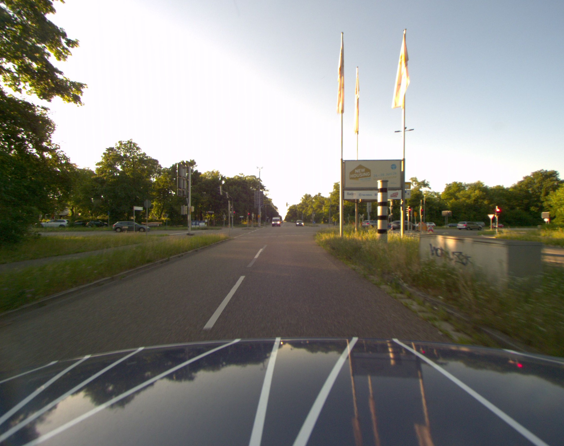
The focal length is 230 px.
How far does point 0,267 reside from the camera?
7.35 m

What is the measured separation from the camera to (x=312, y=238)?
19106mm

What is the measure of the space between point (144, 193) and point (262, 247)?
4432 centimetres

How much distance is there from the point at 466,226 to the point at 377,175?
1827 inches

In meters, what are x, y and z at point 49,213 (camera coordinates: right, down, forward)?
(-13.50, -0.57, 13.02)

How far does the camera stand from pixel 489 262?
12.2 feet

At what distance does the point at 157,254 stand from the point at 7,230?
8.77 m

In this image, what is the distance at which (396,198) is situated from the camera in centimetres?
1207

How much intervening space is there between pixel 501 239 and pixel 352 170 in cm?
2131

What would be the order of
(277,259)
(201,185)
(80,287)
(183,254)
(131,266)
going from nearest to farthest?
(80,287) < (131,266) < (277,259) < (183,254) < (201,185)

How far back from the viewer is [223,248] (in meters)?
13.8

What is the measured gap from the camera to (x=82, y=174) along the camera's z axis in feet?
47.6

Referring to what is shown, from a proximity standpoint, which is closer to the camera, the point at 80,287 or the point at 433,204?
the point at 80,287

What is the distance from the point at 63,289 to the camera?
5.01 m

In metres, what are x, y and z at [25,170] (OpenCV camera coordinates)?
(-15.16, -3.12, 13.27)

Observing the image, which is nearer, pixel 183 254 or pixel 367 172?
pixel 183 254

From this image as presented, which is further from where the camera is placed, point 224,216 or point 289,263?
point 224,216

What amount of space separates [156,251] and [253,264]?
4.04m

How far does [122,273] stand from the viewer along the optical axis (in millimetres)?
6737

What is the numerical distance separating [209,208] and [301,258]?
56.9 m

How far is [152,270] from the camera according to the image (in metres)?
7.98

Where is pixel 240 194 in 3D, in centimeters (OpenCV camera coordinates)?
(-1329, -912, 7352)

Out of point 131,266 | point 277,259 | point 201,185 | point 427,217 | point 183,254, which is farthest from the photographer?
point 427,217
